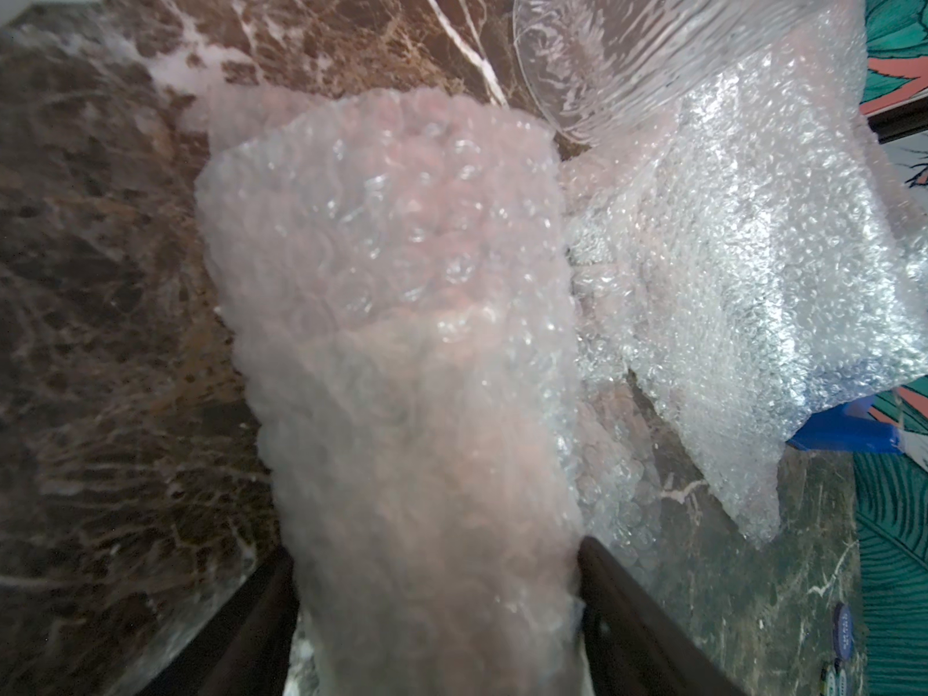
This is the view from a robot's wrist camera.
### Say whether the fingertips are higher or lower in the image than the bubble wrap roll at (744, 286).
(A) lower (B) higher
A

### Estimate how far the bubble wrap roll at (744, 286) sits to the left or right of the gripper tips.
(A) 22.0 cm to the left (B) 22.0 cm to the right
B

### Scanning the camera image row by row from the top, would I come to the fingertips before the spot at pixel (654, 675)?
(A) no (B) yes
B

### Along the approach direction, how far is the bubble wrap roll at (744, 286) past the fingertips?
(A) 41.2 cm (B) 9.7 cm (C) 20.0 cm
C

